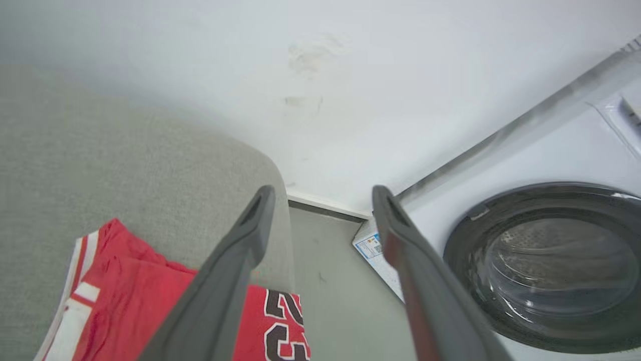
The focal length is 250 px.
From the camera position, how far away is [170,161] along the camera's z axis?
0.273 metres

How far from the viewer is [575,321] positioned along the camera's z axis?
59.2cm

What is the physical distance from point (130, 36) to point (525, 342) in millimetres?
1149

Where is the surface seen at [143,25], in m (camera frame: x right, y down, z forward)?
(-0.276, -0.239, 0.376)

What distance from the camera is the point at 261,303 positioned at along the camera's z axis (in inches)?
9.27

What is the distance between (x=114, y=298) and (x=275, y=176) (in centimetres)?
24.5

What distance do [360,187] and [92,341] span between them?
0.712 metres

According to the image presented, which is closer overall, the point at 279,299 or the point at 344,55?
the point at 279,299

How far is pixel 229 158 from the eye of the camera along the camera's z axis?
13.05 inches

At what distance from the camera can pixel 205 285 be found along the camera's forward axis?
6.3cm

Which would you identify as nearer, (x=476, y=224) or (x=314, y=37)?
(x=314, y=37)

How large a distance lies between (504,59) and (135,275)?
667 mm

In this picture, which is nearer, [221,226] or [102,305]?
[102,305]

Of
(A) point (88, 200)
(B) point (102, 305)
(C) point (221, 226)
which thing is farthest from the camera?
(C) point (221, 226)

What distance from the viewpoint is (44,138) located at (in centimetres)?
20.8

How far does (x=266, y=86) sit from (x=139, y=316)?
42.5 cm

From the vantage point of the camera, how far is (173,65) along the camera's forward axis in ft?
1.415

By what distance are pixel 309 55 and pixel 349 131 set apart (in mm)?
210

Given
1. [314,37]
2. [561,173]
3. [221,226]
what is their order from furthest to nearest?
[561,173], [314,37], [221,226]

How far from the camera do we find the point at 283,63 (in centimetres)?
45.0

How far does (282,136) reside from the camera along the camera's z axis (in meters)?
0.590

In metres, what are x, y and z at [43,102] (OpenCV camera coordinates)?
(-0.267, -0.073, 0.224)

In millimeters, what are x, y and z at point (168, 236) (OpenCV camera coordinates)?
(-143, 56, 231)
